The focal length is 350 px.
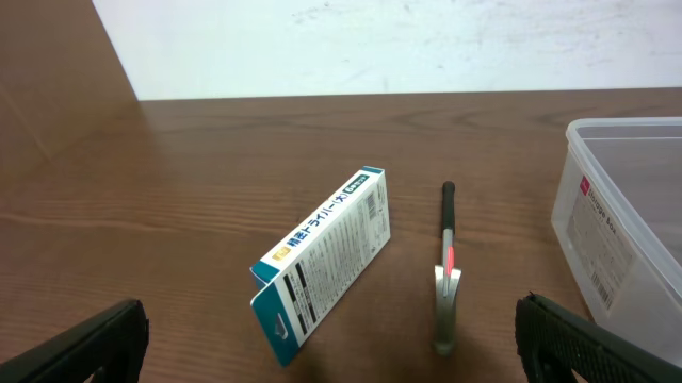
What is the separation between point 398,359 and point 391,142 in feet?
0.981

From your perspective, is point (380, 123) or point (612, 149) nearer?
point (612, 149)

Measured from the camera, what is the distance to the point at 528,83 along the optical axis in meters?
0.556

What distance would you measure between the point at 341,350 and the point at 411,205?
0.170 m

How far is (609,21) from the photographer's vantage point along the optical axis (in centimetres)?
48.4

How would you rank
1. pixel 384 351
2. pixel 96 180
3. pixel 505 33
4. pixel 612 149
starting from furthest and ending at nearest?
pixel 505 33
pixel 96 180
pixel 612 149
pixel 384 351

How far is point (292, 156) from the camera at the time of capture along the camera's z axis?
0.466 meters

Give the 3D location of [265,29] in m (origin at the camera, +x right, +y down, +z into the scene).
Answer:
(-0.129, -0.270, 0.570)

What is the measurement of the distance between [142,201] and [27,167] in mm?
229

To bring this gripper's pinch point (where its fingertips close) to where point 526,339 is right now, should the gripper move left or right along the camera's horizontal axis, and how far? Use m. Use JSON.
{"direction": "right", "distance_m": 0.047}

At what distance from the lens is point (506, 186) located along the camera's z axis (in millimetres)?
376

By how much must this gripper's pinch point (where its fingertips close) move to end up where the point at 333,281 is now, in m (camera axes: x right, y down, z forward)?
(-0.007, 0.034, 0.167)

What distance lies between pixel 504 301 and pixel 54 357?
277 millimetres

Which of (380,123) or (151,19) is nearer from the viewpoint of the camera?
(380,123)

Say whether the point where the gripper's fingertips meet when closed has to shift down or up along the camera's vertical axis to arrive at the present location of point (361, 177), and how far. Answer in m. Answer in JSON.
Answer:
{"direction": "up", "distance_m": 0.046}

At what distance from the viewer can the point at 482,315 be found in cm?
26.0

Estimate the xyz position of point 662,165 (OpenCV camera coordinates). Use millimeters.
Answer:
(257, -21, 276)

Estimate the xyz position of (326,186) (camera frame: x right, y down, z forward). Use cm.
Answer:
(-2.0, -0.6, 40.6)

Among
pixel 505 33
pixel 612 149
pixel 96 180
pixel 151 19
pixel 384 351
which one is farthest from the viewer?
pixel 151 19

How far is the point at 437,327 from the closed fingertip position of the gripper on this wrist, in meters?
0.173

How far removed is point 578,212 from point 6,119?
26.69 inches

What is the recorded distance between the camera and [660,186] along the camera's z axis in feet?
0.951

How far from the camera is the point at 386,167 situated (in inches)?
16.74

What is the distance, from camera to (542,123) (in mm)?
474

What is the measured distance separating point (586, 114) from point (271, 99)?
1.647ft

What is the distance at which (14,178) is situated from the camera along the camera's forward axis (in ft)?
1.566

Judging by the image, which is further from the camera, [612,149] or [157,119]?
[157,119]
